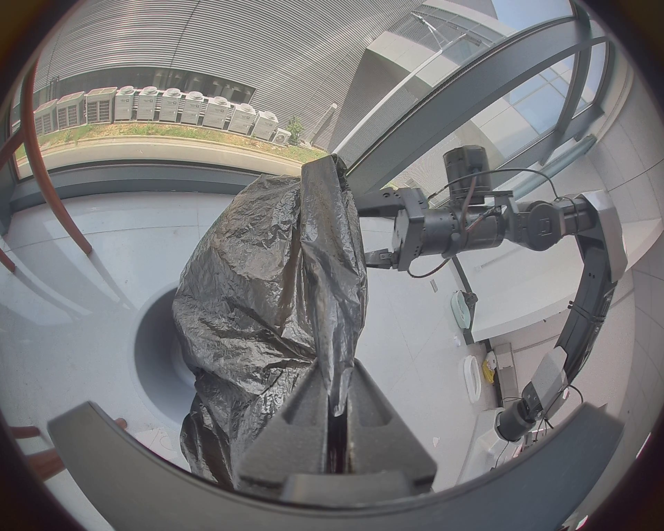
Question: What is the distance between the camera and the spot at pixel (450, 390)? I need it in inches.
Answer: 39.5 in

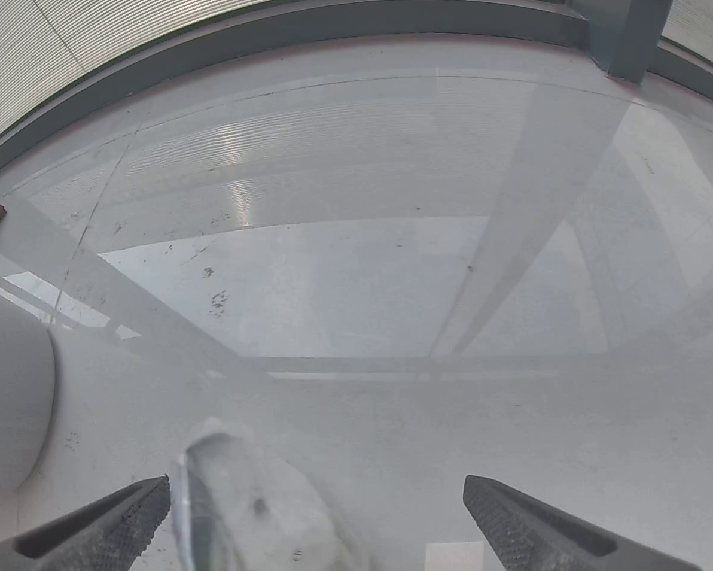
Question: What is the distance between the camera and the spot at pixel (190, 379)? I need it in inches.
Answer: 7.4 in

